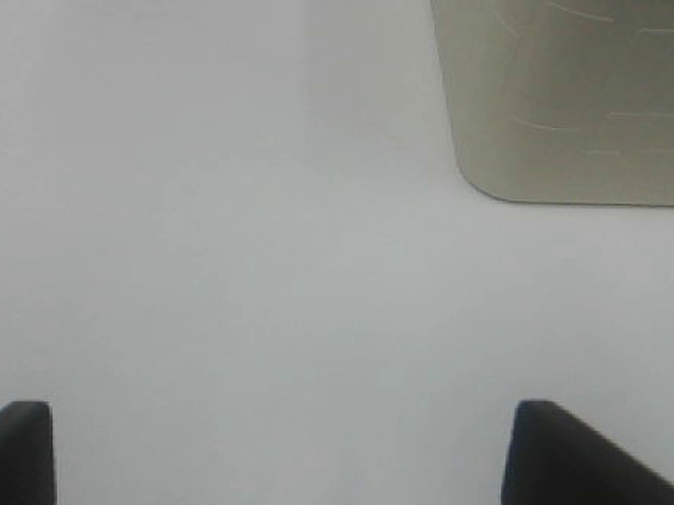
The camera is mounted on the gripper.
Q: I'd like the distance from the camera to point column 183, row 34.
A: 49.4 centimeters
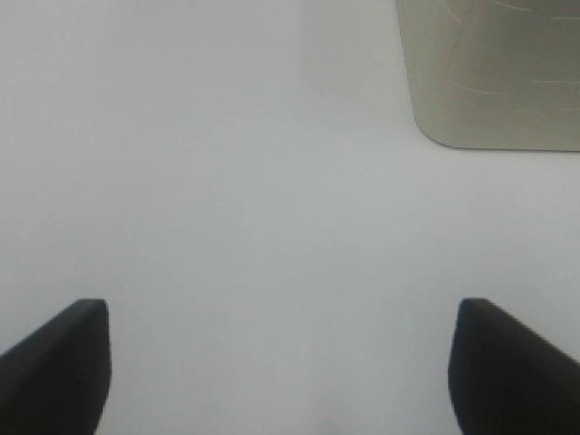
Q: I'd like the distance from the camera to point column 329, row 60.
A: 47.3 centimeters
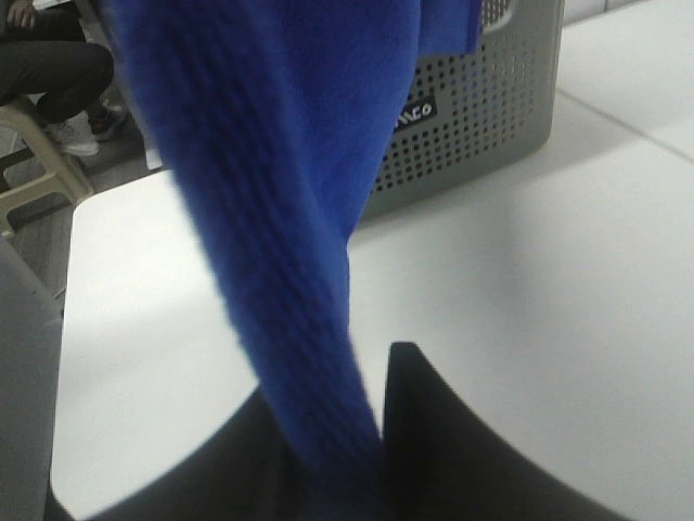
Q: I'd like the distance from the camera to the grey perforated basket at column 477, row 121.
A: 49.2 centimeters
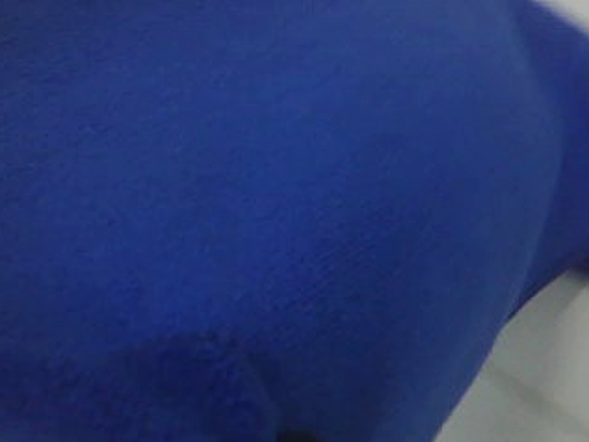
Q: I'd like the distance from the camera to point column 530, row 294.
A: 39.1 centimeters
